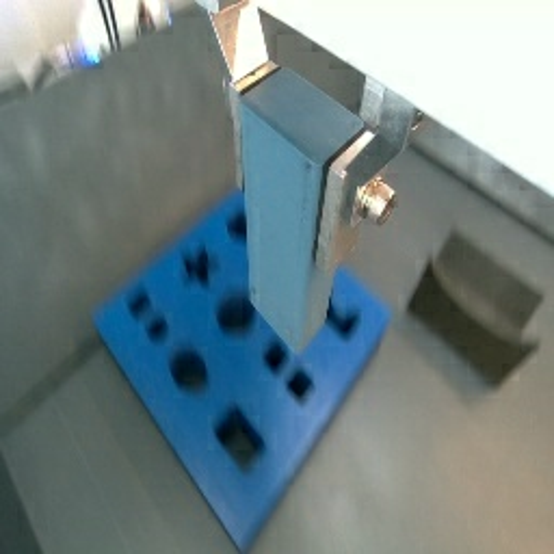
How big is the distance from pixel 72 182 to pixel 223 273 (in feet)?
0.603

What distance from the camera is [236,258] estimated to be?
0.399 m

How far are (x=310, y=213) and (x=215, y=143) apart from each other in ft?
1.266

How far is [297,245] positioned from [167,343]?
0.787 ft

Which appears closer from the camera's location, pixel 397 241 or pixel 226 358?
pixel 226 358

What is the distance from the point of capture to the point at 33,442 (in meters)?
0.345

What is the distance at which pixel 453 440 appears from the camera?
0.358m

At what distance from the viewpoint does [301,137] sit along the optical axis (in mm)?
122

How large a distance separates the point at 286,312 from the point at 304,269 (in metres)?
0.037

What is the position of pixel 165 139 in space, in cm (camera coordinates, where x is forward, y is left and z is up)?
(43.4, 13.5, 13.5)

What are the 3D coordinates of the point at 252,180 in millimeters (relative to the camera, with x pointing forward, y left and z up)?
(151, 8, 33)

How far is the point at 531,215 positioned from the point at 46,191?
651 millimetres

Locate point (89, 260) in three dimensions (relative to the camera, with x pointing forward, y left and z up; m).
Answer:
(0.389, 0.209, 0.016)

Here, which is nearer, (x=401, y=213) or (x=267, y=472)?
(x=267, y=472)

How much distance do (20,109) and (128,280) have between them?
0.561 ft

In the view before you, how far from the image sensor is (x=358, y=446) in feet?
1.157

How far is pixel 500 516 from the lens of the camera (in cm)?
32.6

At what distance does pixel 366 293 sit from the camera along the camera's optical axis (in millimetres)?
381

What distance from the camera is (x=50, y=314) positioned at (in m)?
0.367

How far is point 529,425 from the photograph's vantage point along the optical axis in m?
0.368

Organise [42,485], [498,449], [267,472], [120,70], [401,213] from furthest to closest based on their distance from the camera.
[401,213]
[120,70]
[498,449]
[42,485]
[267,472]

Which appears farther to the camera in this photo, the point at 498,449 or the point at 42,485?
the point at 498,449

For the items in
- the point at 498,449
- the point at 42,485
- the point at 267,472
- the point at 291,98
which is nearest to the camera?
the point at 291,98
